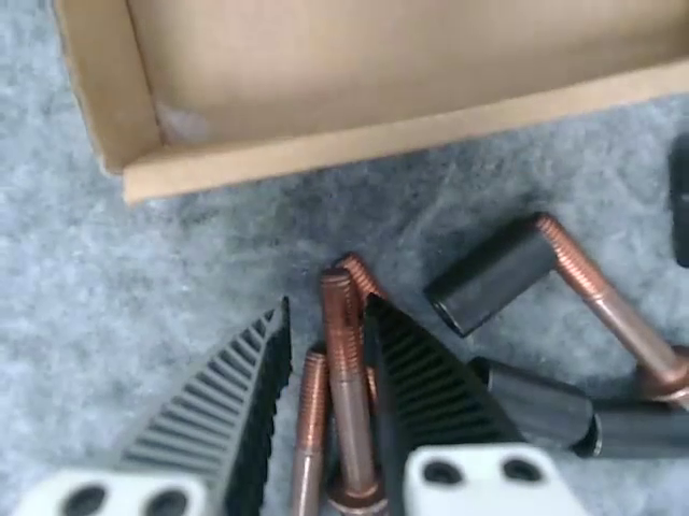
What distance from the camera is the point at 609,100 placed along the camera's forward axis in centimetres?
9.8

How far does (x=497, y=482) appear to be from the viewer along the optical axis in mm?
72

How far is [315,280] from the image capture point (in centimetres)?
14.2

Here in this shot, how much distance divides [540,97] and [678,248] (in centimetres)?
8.0

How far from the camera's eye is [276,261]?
140 mm

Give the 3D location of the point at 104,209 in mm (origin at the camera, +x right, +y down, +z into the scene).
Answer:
(-66, -14, 134)

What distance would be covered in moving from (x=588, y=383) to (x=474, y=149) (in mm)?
80

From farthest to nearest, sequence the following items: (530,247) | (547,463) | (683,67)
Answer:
(530,247) → (683,67) → (547,463)

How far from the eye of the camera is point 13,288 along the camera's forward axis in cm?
13.5

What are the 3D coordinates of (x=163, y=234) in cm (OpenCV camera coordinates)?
(-5.1, -0.7, 13.6)

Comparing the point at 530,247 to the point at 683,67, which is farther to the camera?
the point at 530,247

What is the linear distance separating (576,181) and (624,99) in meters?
0.045

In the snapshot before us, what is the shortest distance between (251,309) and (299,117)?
0.183ft

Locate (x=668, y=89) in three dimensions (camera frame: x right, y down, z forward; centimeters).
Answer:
(6.6, -3.5, 9.9)

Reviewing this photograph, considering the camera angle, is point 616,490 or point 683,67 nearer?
point 683,67

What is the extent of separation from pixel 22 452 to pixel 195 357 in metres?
0.058

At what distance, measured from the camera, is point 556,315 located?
14.6 centimetres

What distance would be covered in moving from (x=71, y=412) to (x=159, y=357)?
30 millimetres

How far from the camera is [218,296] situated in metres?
0.140

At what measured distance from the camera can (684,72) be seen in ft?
0.324

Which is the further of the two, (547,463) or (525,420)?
(525,420)

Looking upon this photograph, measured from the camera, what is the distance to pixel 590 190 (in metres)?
0.142

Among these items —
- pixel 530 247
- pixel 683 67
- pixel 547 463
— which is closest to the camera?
pixel 547 463
